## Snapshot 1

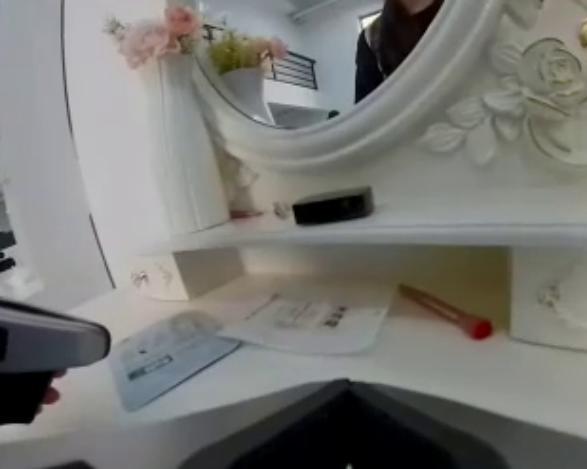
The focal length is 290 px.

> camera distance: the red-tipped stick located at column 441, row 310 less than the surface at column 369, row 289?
Yes
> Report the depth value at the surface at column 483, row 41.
It's about 18.7cm away.
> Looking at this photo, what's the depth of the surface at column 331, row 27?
Close to 457.0cm.
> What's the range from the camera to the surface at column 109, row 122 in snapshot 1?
68.2cm from the camera.
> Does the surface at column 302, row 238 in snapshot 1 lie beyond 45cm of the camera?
No
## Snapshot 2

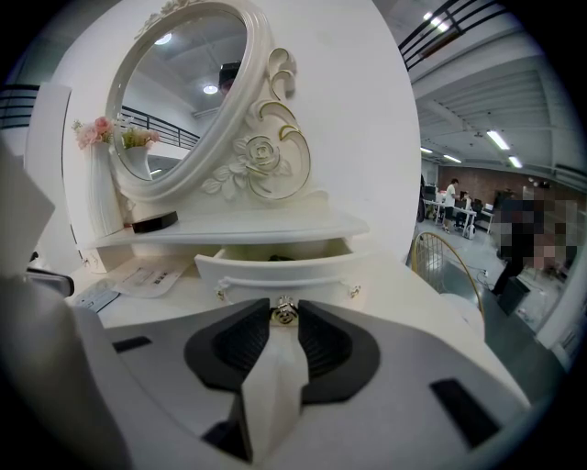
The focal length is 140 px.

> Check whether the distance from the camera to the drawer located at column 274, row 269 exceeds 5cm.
Yes
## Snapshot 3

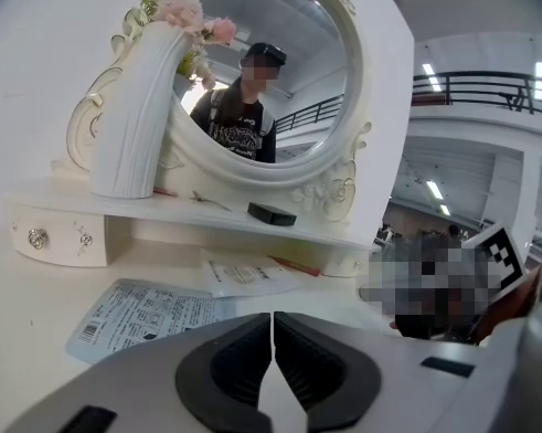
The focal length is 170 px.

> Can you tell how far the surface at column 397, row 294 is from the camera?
The camera is 14.2cm from the surface at column 397, row 294.
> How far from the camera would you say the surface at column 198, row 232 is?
29.9cm or so.
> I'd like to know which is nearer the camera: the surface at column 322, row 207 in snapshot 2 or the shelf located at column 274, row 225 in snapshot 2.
The shelf located at column 274, row 225 in snapshot 2 is closer.
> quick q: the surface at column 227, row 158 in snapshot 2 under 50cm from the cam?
Yes
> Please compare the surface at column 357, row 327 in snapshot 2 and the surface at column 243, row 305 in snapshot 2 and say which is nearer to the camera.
Should be the surface at column 357, row 327 in snapshot 2.
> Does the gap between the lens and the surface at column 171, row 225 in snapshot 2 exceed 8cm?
Yes
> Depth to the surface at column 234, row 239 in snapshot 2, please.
The camera is 13.5cm from the surface at column 234, row 239 in snapshot 2.
